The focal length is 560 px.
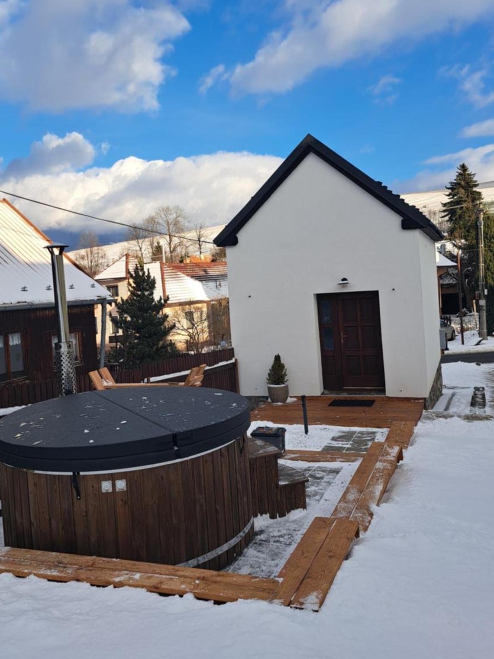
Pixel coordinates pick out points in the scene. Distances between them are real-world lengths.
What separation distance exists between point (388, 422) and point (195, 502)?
209 inches

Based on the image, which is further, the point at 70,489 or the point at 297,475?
the point at 297,475

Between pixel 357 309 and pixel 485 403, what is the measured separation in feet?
9.44

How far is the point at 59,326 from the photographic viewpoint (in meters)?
7.08

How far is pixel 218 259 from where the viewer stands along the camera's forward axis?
182 feet

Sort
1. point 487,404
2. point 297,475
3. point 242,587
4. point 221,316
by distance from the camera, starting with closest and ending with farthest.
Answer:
point 242,587 < point 297,475 < point 487,404 < point 221,316

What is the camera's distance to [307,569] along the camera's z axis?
3862 mm

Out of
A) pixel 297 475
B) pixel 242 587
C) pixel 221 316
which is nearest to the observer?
pixel 242 587

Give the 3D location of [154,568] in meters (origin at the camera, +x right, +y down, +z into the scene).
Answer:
(-0.66, 1.68, 4.03)

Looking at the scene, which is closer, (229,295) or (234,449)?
(234,449)

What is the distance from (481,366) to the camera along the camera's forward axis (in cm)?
1609

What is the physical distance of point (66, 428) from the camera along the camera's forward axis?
488 cm

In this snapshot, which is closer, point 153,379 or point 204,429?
point 204,429

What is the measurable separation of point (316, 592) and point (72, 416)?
284 centimetres

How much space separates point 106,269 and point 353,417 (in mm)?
33400

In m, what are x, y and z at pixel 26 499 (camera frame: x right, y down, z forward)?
(-1.79, 1.37, 4.55)

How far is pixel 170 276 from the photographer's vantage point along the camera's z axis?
34640 millimetres

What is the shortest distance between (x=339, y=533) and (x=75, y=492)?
2056 millimetres

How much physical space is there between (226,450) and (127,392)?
2055mm

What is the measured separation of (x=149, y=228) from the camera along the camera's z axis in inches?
2665

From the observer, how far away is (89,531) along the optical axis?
4376mm

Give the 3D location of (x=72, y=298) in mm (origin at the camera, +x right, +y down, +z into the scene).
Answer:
(-4577, -814, 14411)

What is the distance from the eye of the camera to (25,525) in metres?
4.58
